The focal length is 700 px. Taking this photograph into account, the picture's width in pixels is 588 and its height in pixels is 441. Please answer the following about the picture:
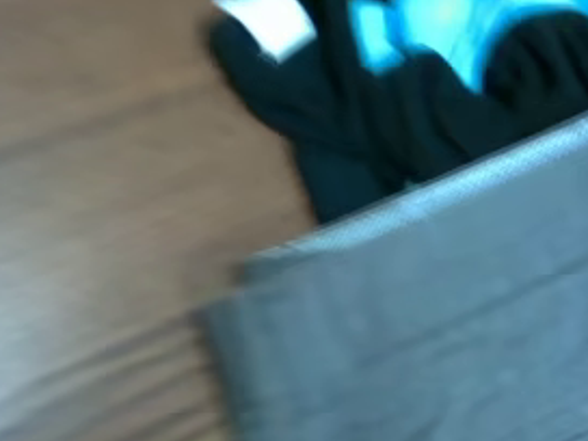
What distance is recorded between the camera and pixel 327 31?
290 millimetres

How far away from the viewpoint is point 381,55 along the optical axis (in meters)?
0.289

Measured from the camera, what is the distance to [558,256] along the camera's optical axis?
0.858 feet

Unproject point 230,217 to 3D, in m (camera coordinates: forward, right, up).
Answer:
(0.273, -0.025, 0.001)

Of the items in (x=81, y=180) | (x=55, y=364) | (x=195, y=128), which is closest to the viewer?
(x=55, y=364)

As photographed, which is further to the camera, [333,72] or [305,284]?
[333,72]

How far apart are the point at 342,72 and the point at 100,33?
0.322ft

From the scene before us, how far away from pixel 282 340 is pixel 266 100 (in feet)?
0.332

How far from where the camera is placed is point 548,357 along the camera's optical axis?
0.256 m

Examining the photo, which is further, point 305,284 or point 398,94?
point 398,94

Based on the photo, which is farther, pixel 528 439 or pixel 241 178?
pixel 241 178

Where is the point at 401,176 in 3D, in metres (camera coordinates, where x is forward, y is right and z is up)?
(0.283, 0.042, 0.017)

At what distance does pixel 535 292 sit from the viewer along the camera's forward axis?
0.849 feet

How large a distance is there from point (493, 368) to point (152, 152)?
149 mm

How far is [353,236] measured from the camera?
0.836 feet

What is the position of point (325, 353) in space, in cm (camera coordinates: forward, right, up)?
(23.9, 1.0, -4.5)

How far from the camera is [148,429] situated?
23.9 centimetres

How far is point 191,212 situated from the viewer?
26.8 cm

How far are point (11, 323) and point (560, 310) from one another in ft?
0.638

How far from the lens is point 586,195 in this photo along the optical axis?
0.264 metres

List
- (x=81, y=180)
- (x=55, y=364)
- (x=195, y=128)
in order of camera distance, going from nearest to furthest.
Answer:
(x=55, y=364)
(x=81, y=180)
(x=195, y=128)

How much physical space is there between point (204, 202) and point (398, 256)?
76 mm
